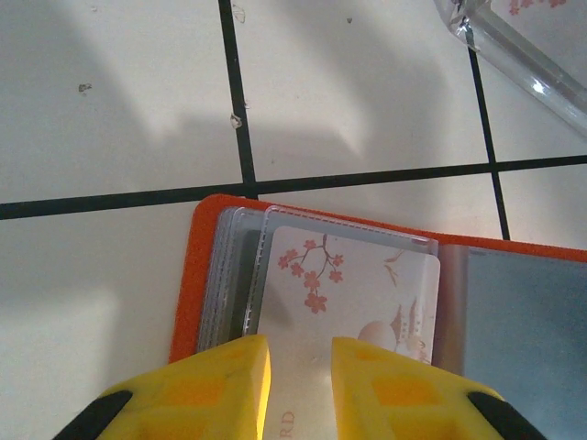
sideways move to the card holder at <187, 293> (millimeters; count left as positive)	+30
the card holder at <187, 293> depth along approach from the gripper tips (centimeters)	1.0
